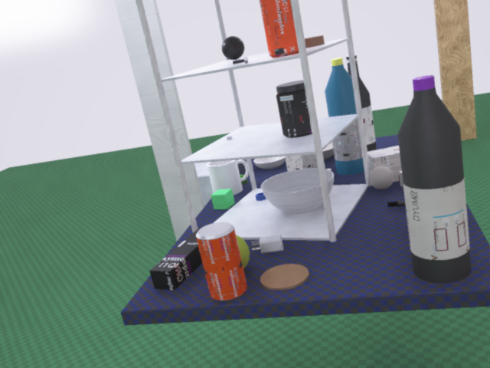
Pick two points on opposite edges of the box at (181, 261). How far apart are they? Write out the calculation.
Physical size ≈ 6.2 cm
Endpoints: (172, 250), (192, 273)
Size in the image = √((192 - 172)² + (273 - 250)²) = 30 px
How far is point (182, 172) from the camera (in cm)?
109.9
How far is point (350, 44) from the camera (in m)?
1.157
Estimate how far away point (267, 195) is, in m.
1.142
